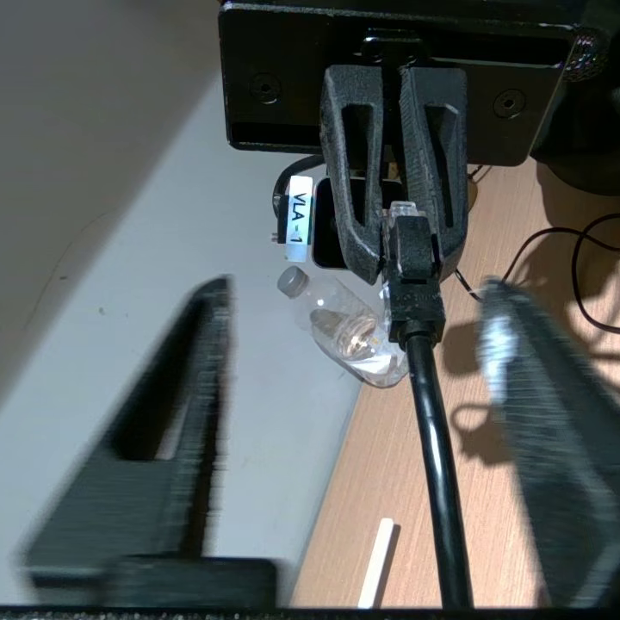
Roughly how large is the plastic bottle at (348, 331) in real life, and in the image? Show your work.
True span ≈ 18.8 cm
Edges: (286, 269), (399, 381)
Span in the image = √((399 - 286)² + (381 - 269)²) = 159 px
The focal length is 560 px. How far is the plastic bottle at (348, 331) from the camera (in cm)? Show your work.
Distance = focal length × true span / span in the image = 560 × 18.8 / 159 = 66.2 cm
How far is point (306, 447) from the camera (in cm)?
64.4
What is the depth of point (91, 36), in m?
0.572
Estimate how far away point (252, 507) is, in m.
0.586
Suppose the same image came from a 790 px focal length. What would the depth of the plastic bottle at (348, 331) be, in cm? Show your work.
Distance = focal length × true span / span in the image = 790 × 18.8 / 159 = 93.4 cm
